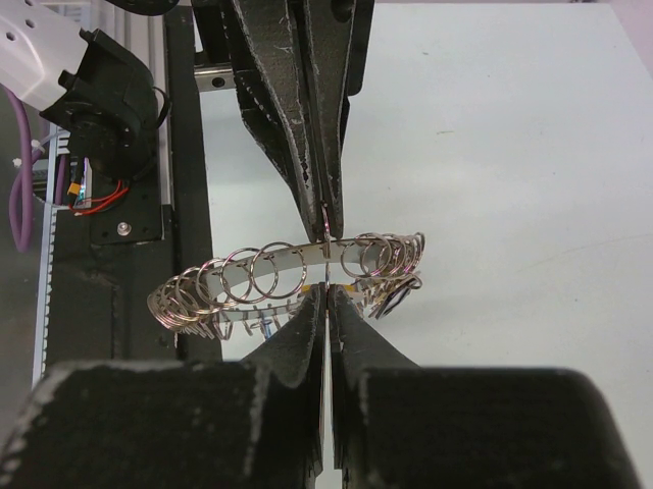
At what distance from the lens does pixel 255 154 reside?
48.5 cm

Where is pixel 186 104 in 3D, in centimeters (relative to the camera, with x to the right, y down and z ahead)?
(-18.3, -18.0, 50.0)

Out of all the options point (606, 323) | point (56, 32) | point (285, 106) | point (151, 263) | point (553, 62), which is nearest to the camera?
point (285, 106)

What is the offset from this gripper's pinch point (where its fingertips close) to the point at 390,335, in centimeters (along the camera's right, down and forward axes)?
(6.4, 7.7, 27.7)

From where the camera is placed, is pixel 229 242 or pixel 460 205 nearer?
pixel 229 242

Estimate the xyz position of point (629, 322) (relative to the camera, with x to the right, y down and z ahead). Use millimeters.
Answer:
(357, 90, 473)

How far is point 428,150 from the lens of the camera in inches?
20.57

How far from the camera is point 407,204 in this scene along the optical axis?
48.9 cm

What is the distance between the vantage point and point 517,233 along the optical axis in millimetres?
495

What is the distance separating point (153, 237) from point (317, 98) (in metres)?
0.336

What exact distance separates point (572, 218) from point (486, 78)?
23.8cm

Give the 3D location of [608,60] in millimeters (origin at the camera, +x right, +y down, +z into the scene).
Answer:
(447, -302, 635)

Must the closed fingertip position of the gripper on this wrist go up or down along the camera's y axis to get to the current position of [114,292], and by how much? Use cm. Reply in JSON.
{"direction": "down", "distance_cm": 2.9}

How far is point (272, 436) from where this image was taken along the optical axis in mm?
41

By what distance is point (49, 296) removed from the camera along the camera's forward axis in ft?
1.279

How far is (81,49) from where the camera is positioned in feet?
1.040

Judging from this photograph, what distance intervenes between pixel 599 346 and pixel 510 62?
425 mm

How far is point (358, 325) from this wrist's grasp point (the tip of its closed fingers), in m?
0.049

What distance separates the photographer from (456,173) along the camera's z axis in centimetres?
51.5

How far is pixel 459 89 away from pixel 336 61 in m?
0.493

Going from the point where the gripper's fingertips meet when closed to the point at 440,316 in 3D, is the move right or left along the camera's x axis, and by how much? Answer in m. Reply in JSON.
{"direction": "right", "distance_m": 0.122}

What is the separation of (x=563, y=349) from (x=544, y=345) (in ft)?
0.079

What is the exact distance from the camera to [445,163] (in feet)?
1.702

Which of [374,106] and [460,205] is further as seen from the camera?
[374,106]

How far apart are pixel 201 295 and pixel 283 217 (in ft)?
0.975

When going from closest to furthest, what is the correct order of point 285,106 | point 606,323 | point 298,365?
1. point 298,365
2. point 285,106
3. point 606,323

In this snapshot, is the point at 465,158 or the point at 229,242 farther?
the point at 465,158
